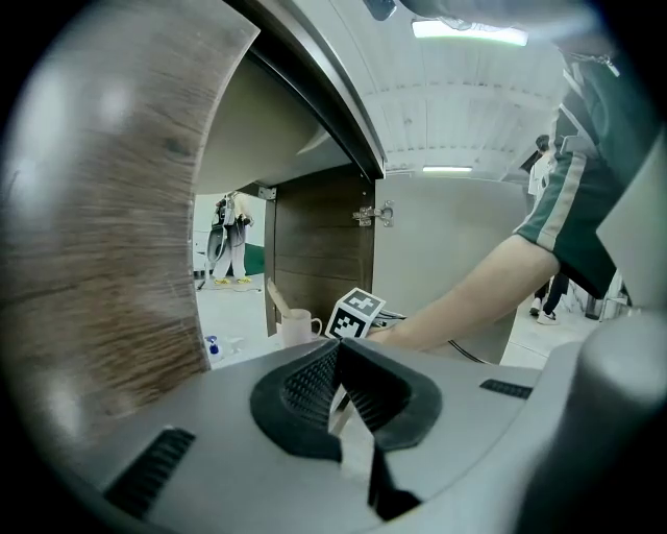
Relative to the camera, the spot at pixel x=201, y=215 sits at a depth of 94.0 inches.
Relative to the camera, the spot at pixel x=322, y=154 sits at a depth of 14.1 inches.
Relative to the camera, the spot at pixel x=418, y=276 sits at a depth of 13.1 inches.
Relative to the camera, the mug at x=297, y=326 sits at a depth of 15.6 inches.
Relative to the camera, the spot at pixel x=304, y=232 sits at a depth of 19.5 inches.
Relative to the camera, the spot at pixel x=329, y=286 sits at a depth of 18.3 inches.
